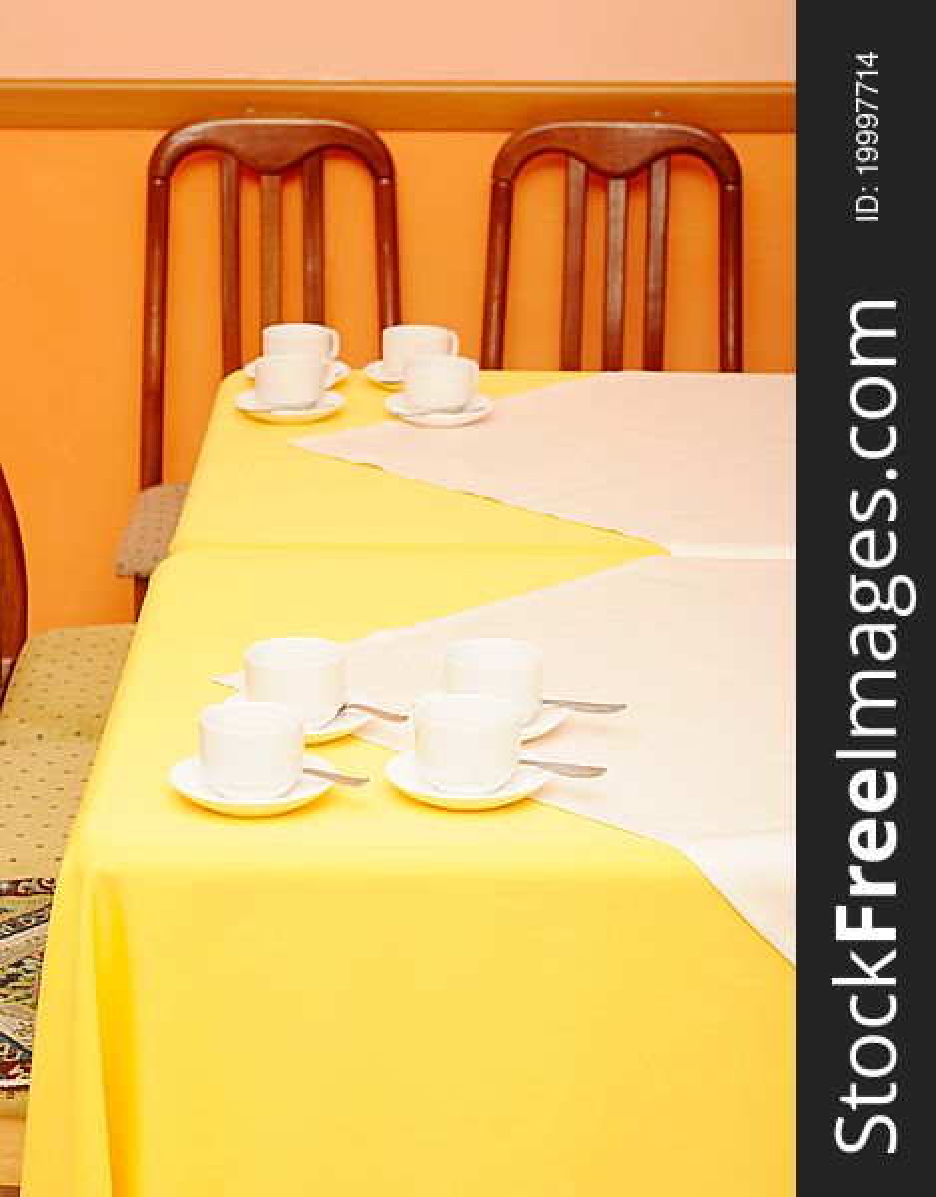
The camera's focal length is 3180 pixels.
The white saucer located at (242,806) — real length? Measure in centimetres. Answer in JSON. Answer: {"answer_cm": 14}
Determine the physical width of the white coffee cup located at (466,743). Measure in centimetres. Answer in JSON. Answer: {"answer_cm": 9}
which one is more distant the white saucer located at (242,806) or the wooden chair located at (272,170)
Answer in JSON. Answer: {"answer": "wooden chair"}
